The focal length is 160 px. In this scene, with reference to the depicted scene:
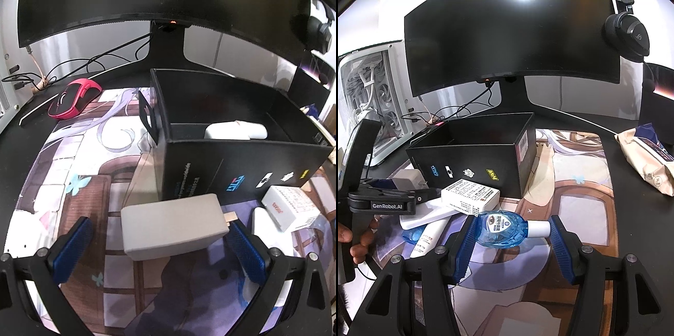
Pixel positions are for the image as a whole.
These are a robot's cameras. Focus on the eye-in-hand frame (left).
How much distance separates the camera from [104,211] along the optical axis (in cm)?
11.7

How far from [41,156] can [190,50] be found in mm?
441

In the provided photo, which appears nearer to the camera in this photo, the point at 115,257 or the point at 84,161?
the point at 115,257

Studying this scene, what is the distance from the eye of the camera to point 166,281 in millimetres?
87

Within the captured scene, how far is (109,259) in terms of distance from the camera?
3.67 inches

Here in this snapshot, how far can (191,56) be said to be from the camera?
1.223ft

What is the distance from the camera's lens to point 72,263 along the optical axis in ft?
0.219

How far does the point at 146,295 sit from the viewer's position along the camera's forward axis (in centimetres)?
8.0

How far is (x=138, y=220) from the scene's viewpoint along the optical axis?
0.073m

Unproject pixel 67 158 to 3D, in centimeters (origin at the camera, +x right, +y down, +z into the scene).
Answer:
(-11.0, -1.2, 15.0)

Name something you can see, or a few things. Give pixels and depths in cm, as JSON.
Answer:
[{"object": "grey charger", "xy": [173, 225], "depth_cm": 7.3}]

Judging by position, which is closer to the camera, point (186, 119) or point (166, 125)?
point (166, 125)

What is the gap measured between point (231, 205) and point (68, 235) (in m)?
0.128

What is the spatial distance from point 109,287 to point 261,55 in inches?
25.98

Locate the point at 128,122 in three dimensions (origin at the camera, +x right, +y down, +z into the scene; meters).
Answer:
(-0.051, -0.059, 0.194)

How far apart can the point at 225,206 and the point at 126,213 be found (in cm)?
8.9

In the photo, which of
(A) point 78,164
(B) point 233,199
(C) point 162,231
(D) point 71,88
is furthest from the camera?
(D) point 71,88

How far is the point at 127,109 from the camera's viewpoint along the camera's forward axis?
21.6 centimetres
